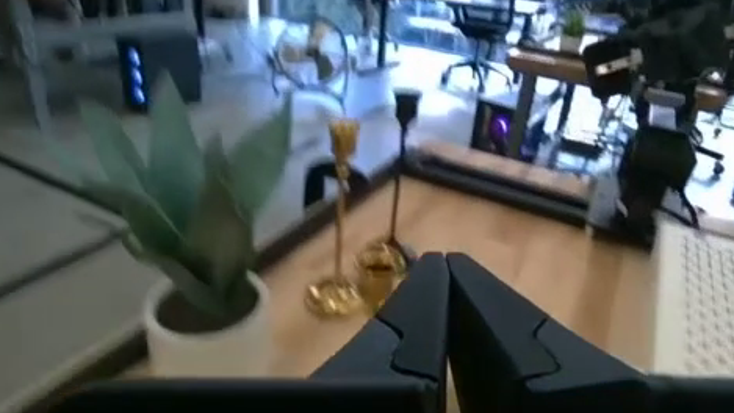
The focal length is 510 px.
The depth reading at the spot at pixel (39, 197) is two hundred fifty centimetres.
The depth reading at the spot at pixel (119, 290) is one hundred ninety-four centimetres.
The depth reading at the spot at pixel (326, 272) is sixty centimetres.
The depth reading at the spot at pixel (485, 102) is two hundred eighty-seven centimetres.
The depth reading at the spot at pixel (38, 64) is three hundred twenty-seven centimetres.
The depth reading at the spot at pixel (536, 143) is two hundred seventy-two centimetres.
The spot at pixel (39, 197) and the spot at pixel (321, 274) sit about two hundred forty-three centimetres from each other.
